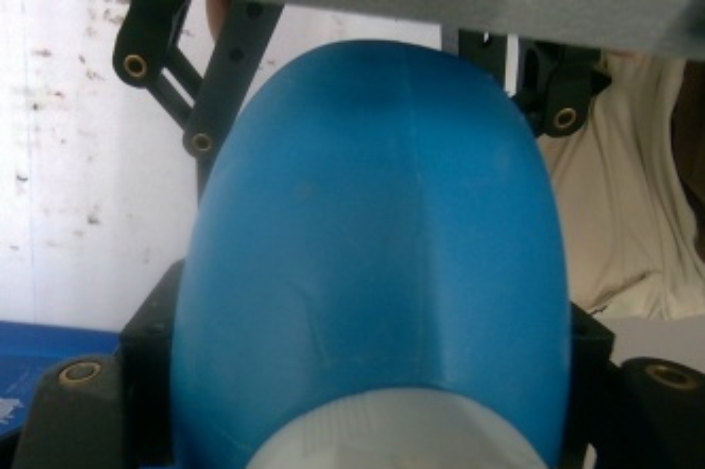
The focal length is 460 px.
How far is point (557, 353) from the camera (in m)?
0.070
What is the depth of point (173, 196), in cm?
30.1
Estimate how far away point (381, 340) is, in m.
0.062
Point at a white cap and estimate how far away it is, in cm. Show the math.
Position in the image: (393, 450)
Edge pixels: (260, 448), (531, 448)
Size in pixels = 531 - 260 = 271 px
Actual size: about 3.2 cm
Distance from the camera = focal length * actual size / size in pixels = 460 * 3.2 / 271 = 5.4 cm
